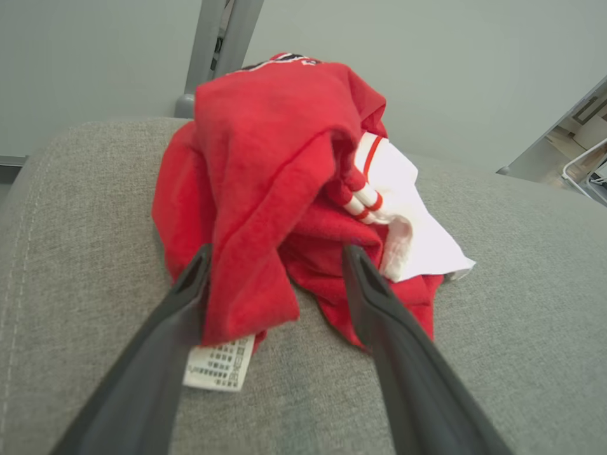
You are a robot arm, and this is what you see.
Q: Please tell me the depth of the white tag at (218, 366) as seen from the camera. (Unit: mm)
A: around 106 mm
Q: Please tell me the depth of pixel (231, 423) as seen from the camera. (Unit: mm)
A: around 115 mm
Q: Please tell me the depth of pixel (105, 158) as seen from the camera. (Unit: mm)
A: around 190 mm
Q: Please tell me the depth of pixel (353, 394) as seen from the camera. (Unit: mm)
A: around 139 mm
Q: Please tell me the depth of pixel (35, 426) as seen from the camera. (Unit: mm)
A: around 100 mm
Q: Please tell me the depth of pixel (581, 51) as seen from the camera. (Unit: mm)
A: around 735 mm
